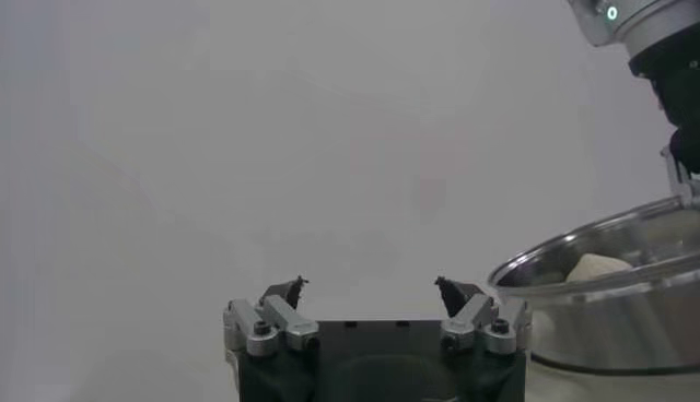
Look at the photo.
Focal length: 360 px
hey which is further back, the point at (590,314) or the point at (256,184) Answer: The point at (256,184) is the farther one.
Distance, the point at (417,117) to the point at (20,60)? Roughly is fine. Answer: Best guess: 0.67 m.
How far is the point at (590,314) located from the point at (256,184)? Roughly is fine. Answer: Roughly 0.50 m.
depth from camera for the point at (417,117)
Roughly is fine. Answer: That's 0.65 m.
Give me the depth of the point at (493,66). Roughly is fine. Answer: The point at (493,66) sits about 0.67 m away.
